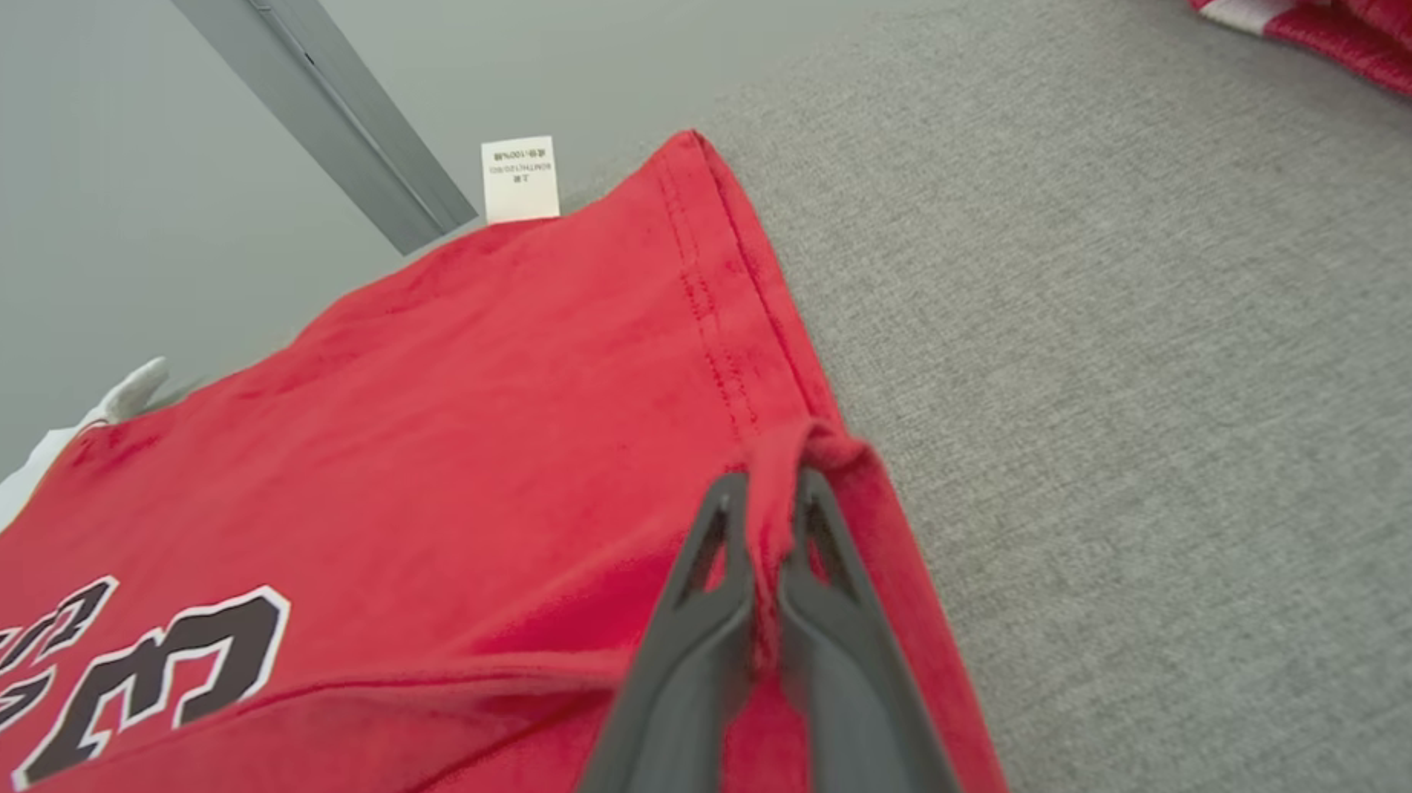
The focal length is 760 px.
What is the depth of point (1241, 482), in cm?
13.0
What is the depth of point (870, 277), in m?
0.19
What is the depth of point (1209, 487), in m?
0.13
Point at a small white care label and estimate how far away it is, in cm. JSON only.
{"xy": [522, 181], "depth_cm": 27.3}
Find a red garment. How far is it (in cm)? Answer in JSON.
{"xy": [386, 525], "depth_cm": 19.4}
